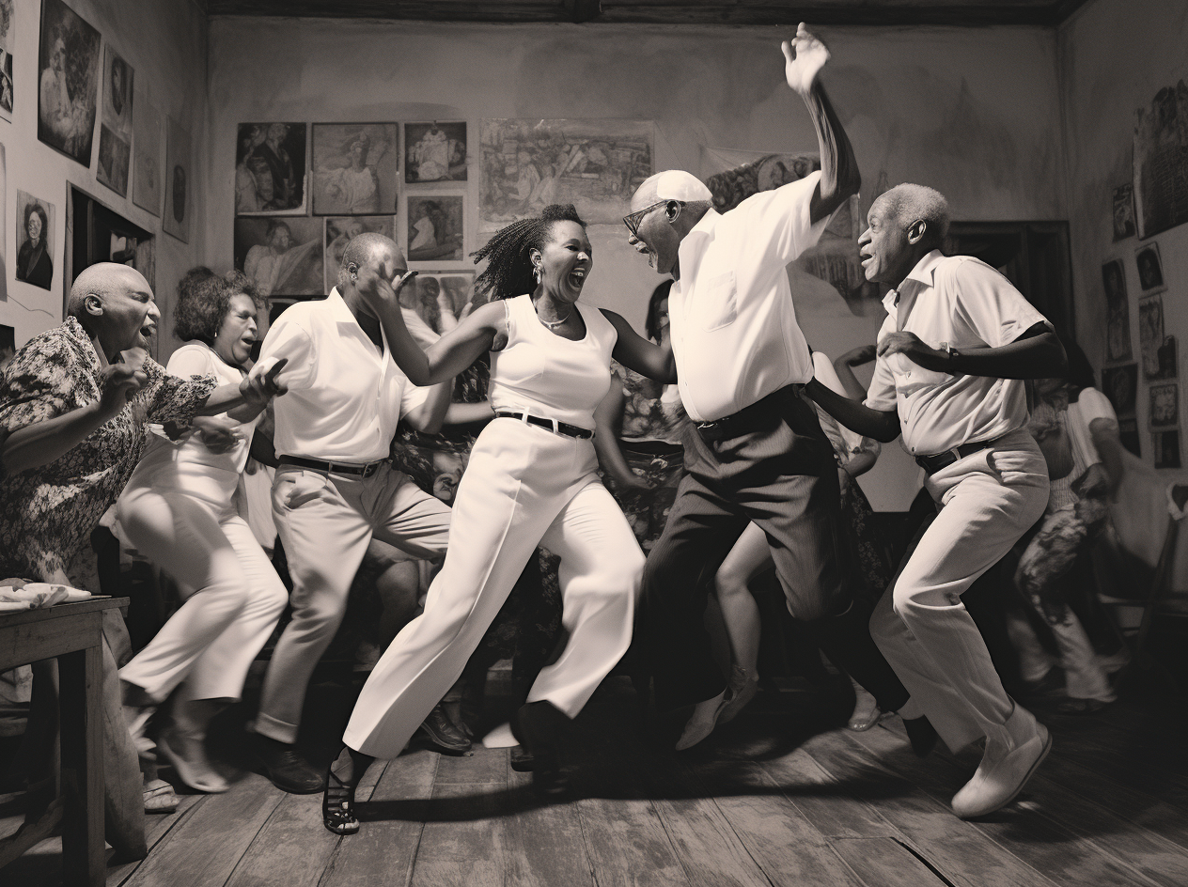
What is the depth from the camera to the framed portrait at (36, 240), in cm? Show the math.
Edges: (34, 197), (34, 285)
Real span parallel to the image plane ≈ 33.3 cm
Apparent span = 285 - 197 = 88 px
Focal length ≈ 900 px
Depth = focal length * real span / apparent span = 900 * 33.3 / 88 = 340.6 cm
